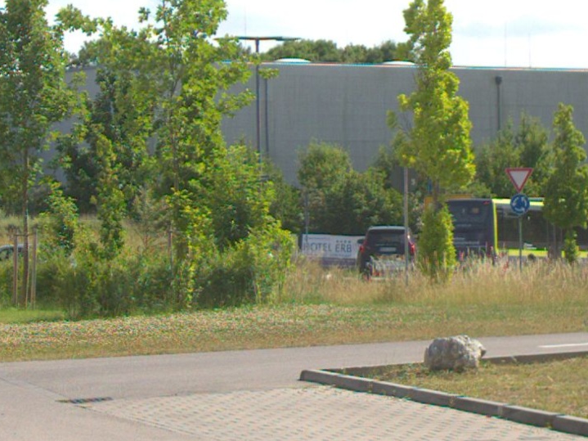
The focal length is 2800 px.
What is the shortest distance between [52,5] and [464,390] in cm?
2537

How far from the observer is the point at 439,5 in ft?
178

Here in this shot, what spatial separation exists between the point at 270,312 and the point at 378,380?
12441 mm

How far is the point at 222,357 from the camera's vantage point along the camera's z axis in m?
30.9

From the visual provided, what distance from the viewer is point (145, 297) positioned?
1624 inches

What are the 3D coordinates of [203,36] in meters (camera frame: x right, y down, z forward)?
(-1.41, -2.82, 43.31)

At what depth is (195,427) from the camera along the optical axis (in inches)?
880

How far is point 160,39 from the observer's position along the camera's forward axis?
4348cm

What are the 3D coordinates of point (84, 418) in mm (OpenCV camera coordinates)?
(-1728, 1624, 23081)

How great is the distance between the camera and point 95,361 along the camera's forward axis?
30794 millimetres

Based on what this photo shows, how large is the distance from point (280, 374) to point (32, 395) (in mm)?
3006

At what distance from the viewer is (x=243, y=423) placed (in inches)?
886

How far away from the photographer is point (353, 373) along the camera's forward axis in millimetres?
26799

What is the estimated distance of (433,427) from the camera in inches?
859

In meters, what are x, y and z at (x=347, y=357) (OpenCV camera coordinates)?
(0.59, 1.48, 30.45)
